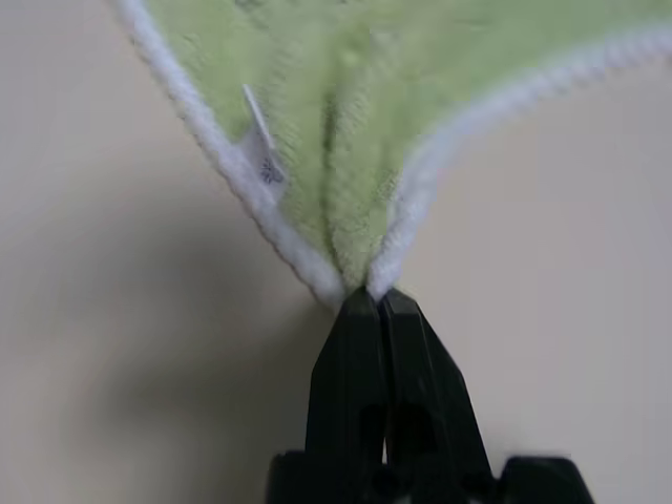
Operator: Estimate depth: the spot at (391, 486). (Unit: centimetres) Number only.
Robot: 6.0
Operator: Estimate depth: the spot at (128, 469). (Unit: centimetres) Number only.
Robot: 13.0
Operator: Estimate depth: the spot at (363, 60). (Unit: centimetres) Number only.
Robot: 14.7
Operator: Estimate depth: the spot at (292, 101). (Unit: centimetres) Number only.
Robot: 14.0
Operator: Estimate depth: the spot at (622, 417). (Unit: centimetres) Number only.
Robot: 15.1
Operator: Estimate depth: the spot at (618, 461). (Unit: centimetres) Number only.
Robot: 14.6
